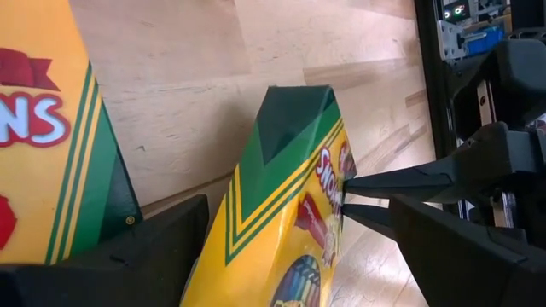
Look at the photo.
Looking at this frame, how far are the fingertips from the yellow-and-green Crayola crayon box at [268, 260]? In cm, please. Format: JSON
Answer: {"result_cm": 3.5}
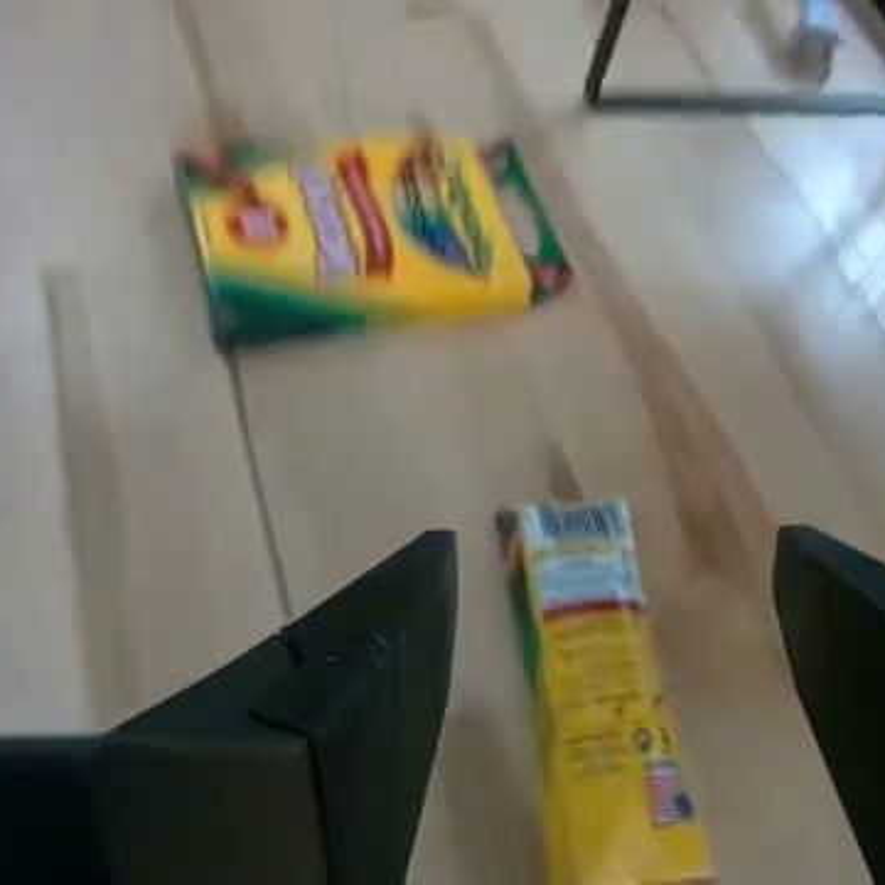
Looking at this frame, how far are the fingertips from the yellow-and-green Crayola crayon box at [357, 237]? In cm, please. Format: JSON
Answer: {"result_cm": 17.7}
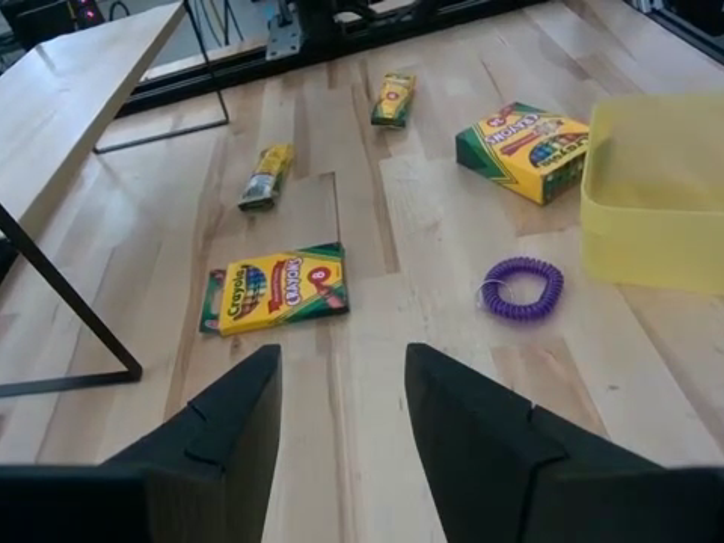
Looking at this frame, how far are the fingertips from the yellow-and-green cardboard crayon box at [521, 148]? In cm, please. Format: JSON
Answer: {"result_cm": 35.0}
